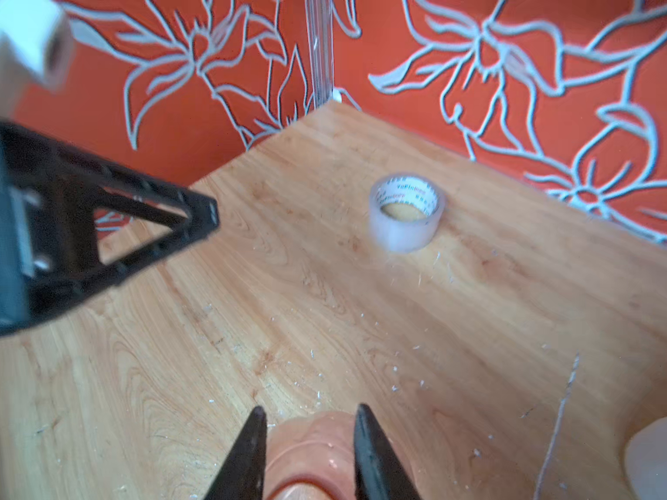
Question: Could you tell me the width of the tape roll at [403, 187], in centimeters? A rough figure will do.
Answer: 9

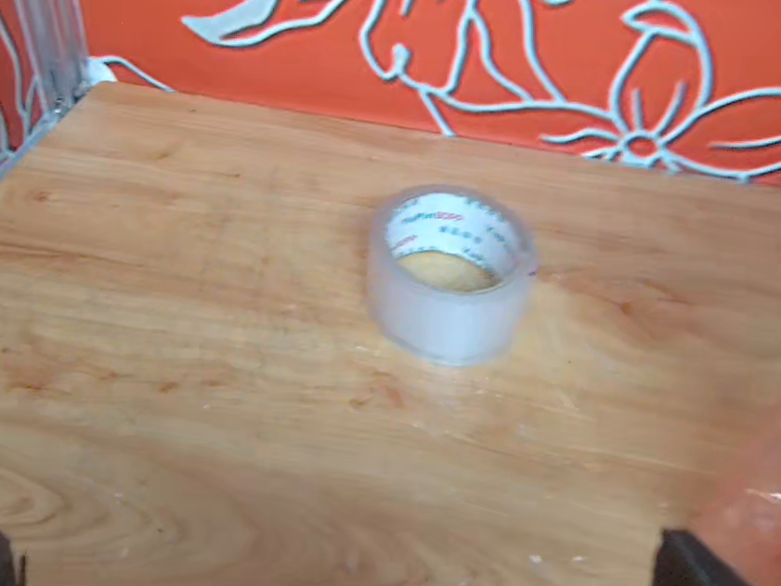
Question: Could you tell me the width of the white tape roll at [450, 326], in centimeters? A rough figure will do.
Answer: 9

